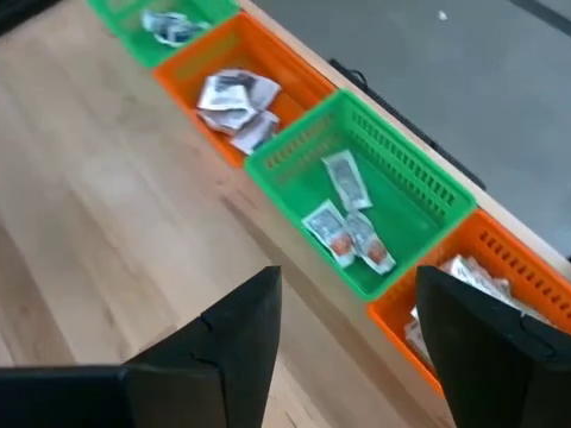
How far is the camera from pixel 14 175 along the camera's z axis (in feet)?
1.412

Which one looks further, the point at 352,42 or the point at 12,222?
the point at 352,42

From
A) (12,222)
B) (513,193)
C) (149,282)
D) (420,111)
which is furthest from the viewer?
(420,111)

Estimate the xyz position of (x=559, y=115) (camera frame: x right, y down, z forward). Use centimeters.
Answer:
(95.5, -34.3, 125.6)

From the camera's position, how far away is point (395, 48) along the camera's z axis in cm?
149.9

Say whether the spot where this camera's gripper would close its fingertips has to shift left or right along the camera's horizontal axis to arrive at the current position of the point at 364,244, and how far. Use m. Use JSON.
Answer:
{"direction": "right", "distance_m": 0.047}

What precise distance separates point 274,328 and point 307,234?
7.52 inches

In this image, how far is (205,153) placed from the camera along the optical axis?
15.76 inches

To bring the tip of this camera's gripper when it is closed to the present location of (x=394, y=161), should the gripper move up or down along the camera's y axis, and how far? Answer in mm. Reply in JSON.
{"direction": "up", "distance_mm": 64}

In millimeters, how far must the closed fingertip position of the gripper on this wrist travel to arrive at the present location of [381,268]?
207

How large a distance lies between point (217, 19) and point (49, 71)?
0.217m

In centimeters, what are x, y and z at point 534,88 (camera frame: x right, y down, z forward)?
(90.4, -45.6, 131.6)

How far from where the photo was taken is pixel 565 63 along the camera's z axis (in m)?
1.336

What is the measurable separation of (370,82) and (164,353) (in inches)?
60.12

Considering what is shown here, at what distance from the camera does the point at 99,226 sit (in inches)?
15.24

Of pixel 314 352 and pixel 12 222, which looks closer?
pixel 314 352

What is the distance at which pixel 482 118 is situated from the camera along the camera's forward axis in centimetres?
130.6

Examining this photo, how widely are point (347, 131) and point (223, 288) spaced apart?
18.2cm

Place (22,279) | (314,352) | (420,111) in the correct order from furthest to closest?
(420,111), (22,279), (314,352)

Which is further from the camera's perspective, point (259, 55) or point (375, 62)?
point (375, 62)

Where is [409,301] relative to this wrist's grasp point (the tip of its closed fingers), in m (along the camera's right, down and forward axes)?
(0.077, 0.049, 0.184)

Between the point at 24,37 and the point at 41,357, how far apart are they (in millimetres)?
413

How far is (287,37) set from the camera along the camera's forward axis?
44.0 cm

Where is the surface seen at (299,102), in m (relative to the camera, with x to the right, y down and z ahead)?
(0.015, -0.114, 0.394)

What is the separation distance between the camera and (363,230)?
0.324 m

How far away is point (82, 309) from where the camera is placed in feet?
1.162
